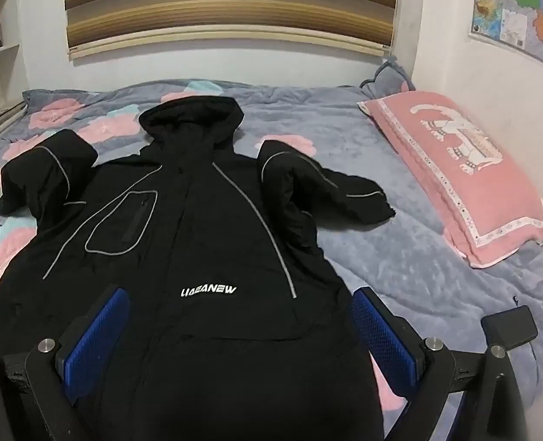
Need depth of the surface at (x=393, y=378) from the camera. Report lengths in millimetres. Format: JSON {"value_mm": 73}
Measure how far the surface at (x=288, y=266) and the surface at (x=246, y=63) are from each other. Report lengths in millimetres. Format: JSON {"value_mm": 916}
Give me the range from the camera to the surface at (x=397, y=109). Report lengths in millimetres. Format: JSON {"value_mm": 773}
Estimate the real-world distance between the surface at (x=114, y=329) and the surface at (x=245, y=363). Report lengths in millimetres. Format: JSON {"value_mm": 209}
How much farther from the viewer is the surface at (x=300, y=177) than the surface at (x=245, y=363) (millimetres)? Format: JSON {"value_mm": 98}
